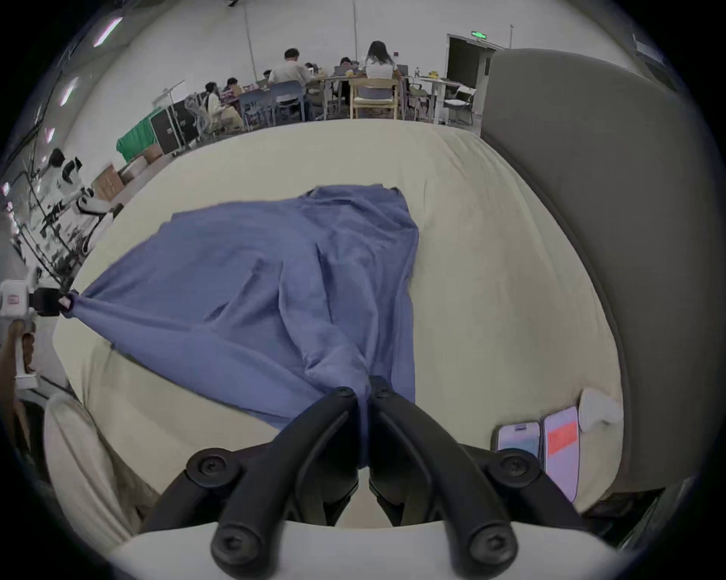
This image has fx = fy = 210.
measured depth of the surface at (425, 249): 0.339 m
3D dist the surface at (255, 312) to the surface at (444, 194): 0.442 m
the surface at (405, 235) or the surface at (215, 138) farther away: The surface at (215, 138)
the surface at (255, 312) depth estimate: 0.255 m
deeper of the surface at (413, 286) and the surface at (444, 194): The surface at (444, 194)
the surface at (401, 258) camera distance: 0.306 m
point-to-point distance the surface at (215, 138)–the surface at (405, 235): 4.374 m
